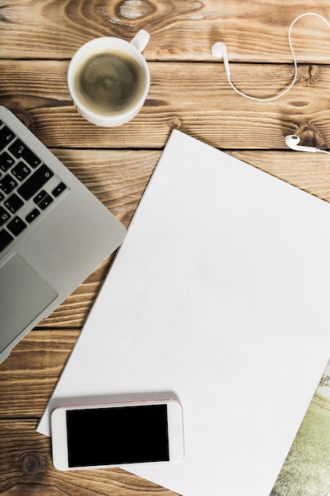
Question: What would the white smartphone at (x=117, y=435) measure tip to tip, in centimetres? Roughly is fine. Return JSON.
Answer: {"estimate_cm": 13}

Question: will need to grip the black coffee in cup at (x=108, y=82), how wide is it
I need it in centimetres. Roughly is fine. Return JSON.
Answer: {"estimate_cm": 7}

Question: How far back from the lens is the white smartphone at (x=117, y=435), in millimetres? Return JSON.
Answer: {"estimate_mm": 719}

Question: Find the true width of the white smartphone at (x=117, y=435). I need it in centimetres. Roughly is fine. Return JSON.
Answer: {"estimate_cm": 6}

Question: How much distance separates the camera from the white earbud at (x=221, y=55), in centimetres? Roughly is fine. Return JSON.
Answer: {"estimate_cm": 74}

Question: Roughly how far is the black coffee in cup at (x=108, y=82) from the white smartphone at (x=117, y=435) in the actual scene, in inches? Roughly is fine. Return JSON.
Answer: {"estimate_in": 14}

